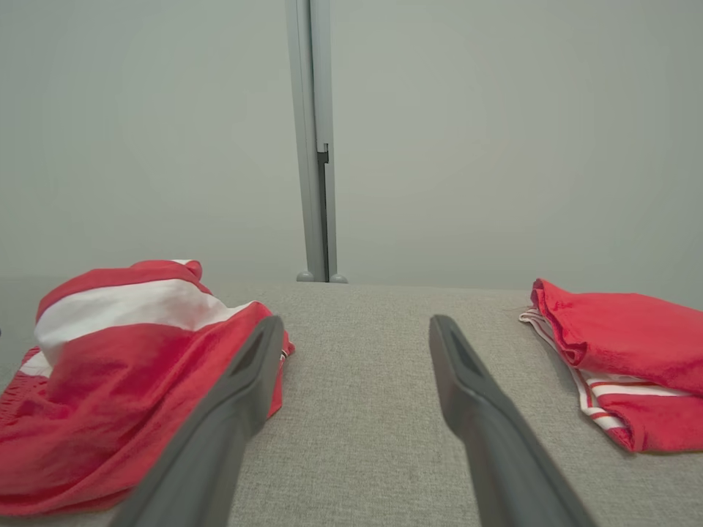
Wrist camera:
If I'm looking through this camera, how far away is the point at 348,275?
0.783 metres
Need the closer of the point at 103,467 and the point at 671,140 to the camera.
the point at 103,467
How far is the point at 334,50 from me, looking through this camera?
0.636 metres
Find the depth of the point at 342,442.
0.211 metres
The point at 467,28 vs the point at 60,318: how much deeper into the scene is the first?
0.420 metres
